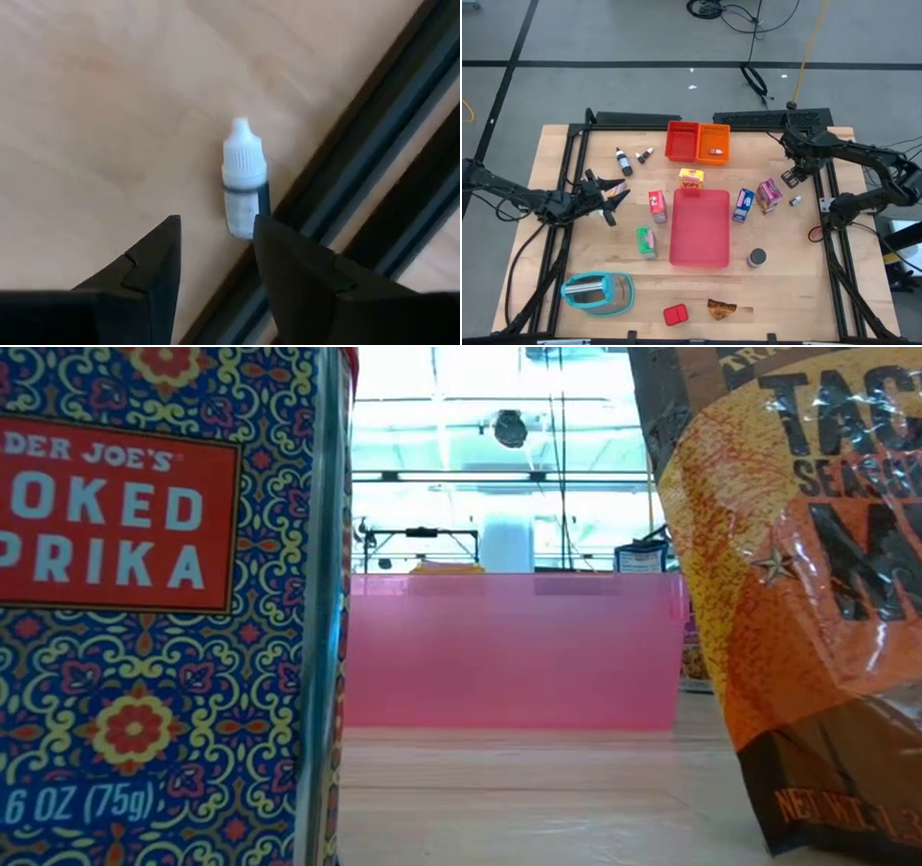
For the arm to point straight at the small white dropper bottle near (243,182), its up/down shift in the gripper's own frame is 0.009 m up.
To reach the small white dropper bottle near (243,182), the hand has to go right.
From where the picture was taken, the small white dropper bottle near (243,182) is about 0.125 m away.
